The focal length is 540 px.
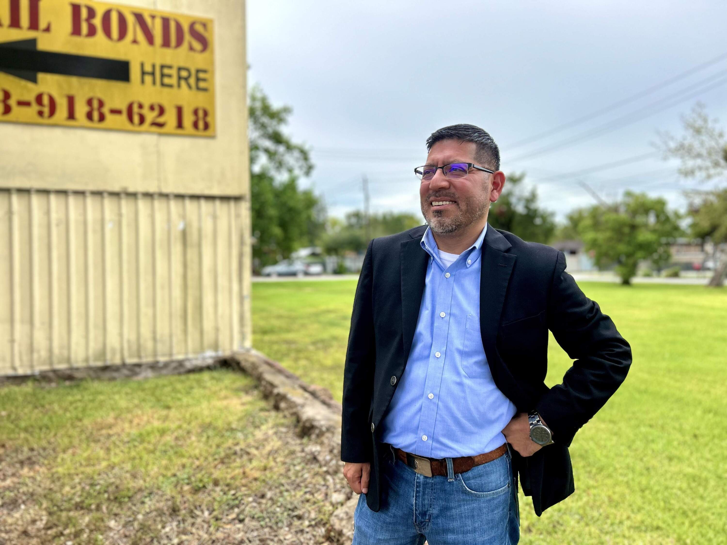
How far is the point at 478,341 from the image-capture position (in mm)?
1883

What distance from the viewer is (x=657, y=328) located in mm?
12578

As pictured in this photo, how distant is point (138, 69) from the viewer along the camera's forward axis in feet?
24.8

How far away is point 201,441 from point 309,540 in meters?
1.95

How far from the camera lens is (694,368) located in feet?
27.3

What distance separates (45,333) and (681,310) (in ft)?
54.7

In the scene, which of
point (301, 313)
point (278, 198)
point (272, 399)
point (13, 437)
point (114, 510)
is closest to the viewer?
point (114, 510)

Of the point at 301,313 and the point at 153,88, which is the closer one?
the point at 153,88

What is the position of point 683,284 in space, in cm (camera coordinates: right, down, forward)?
(1875, 69, 3181)

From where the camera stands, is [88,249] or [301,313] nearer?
[88,249]

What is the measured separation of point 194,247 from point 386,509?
22.0 feet

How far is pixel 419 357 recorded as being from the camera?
1931 mm

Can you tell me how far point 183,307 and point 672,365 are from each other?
7586mm

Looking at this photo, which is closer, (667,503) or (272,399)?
(667,503)

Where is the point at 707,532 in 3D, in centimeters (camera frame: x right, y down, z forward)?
(218, 165, 343)

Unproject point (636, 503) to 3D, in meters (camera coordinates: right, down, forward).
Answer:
(1.93, 1.63, 3.84)

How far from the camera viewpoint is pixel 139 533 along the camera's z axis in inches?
135

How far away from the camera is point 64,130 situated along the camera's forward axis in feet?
23.6

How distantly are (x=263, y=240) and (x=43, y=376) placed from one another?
2115 cm

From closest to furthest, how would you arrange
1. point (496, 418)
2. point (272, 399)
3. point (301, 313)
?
1. point (496, 418)
2. point (272, 399)
3. point (301, 313)

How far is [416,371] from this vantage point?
193cm

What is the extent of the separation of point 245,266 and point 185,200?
131 cm

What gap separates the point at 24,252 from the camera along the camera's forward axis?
279 inches
